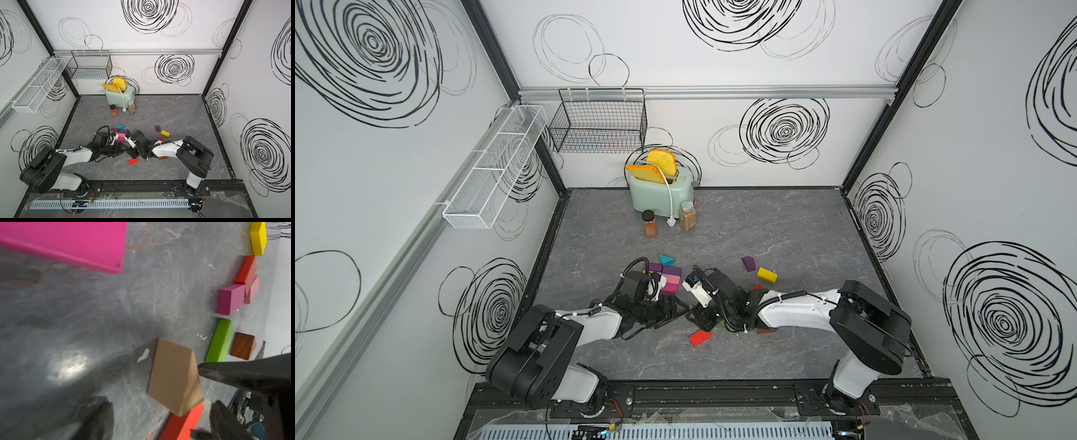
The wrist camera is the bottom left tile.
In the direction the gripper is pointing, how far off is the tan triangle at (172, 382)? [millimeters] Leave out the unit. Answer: 19
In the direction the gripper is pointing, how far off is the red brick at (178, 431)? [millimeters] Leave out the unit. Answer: 24
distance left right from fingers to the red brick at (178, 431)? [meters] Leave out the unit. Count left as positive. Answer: -0.015
